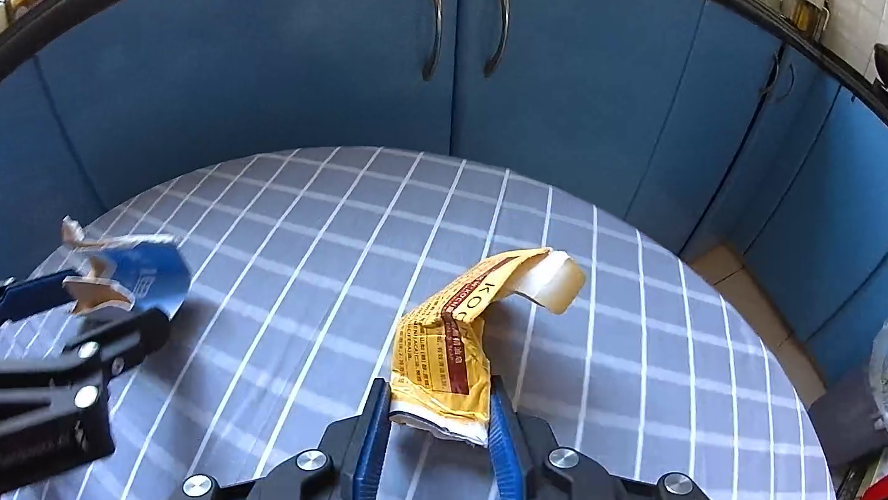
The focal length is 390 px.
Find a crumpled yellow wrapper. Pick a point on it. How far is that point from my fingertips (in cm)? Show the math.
Where the fingertips would meet: at (439, 396), depth ≈ 12.9 cm
Crumpled yellow wrapper: at (445, 353), depth ≈ 11.6 cm
Forward = object depth - fingertip depth = 11.6 - 12.9 = -1.3 cm
Right of the fingertips ≈ 0.2 cm
Down from the fingertips ≈ -1.7 cm
Distance = sqrt(forward^2 + right^2 + down^2) = sqrt((-1.3)^2 + 0.2^2 + (-1.7)^2) = 2.1 cm
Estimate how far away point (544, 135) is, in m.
0.435
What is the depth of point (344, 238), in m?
0.186
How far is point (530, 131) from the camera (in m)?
0.422
